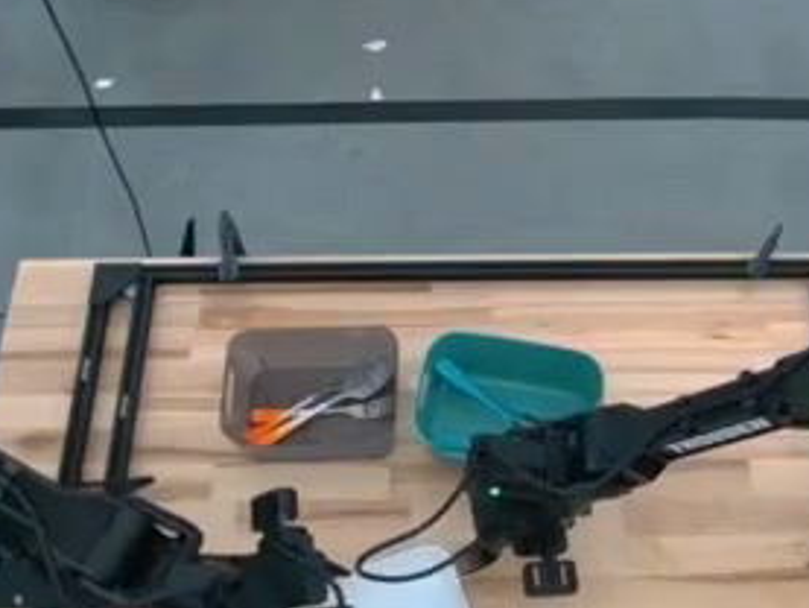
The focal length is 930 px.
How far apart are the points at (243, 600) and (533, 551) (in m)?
0.356
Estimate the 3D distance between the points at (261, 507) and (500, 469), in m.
0.225
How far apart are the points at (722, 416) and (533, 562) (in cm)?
28.8
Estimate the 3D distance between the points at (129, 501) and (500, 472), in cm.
32.0
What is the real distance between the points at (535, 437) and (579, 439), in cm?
17.3
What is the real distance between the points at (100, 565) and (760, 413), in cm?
52.1
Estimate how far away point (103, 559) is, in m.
0.711
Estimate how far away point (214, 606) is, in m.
0.697
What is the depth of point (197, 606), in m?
0.697
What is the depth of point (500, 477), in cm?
85.7
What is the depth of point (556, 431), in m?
0.875
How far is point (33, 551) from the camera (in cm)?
88.1
